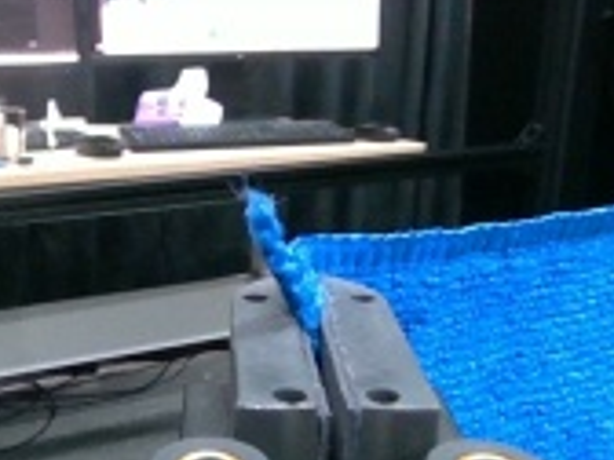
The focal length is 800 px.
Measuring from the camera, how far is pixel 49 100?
157.3 cm

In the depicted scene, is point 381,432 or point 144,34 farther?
point 144,34

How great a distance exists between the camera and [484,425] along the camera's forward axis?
179mm

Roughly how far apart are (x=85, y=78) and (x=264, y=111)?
1.861ft

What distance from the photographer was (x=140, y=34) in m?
1.60

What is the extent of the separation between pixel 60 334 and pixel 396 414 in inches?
66.15

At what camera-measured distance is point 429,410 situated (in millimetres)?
78

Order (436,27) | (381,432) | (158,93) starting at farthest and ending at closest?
(436,27) > (158,93) > (381,432)

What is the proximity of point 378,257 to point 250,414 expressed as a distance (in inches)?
3.78

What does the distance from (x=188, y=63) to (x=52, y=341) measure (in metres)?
0.65

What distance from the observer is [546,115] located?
150.0cm

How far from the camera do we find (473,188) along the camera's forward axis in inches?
63.28

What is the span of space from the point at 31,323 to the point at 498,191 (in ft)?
3.22

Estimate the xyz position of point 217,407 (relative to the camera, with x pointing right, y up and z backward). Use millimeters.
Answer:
(-11, -21, -91)

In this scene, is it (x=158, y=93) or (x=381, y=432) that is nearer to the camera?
(x=381, y=432)

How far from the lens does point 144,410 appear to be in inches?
77.99

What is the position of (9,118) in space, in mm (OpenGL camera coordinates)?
(-461, 172, -1202)

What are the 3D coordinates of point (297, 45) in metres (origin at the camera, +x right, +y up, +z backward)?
(-0.025, 0.385, -1.718)

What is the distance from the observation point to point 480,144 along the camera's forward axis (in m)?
1.62

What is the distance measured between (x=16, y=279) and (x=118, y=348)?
0.37 meters

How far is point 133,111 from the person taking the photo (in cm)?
171.2

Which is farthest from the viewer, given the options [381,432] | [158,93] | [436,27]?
[436,27]
